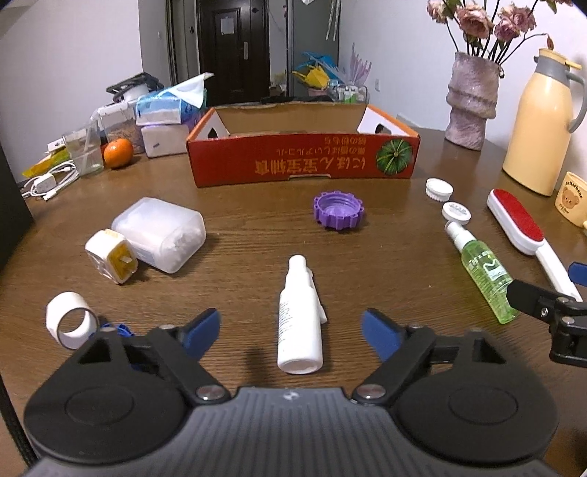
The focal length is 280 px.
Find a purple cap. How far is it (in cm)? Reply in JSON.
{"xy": [339, 210], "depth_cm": 29.9}
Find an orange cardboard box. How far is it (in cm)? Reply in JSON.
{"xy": [305, 161], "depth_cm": 35.9}
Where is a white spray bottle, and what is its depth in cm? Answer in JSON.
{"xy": [299, 323], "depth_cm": 17.4}
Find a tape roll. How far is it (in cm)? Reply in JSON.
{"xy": [70, 323], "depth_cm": 18.9}
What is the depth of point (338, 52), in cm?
243.1
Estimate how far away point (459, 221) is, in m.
0.298
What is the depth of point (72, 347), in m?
0.165
